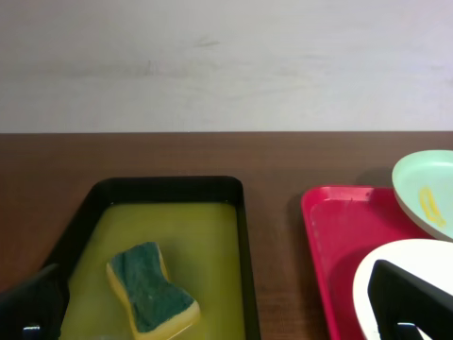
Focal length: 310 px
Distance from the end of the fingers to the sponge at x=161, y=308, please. roughly 176 mm
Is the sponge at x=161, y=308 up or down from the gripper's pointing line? down
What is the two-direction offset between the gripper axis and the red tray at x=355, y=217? right by 166 mm, down by 147 mm
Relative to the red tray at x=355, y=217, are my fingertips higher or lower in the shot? lower
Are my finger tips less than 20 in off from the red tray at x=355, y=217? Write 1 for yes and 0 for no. 1
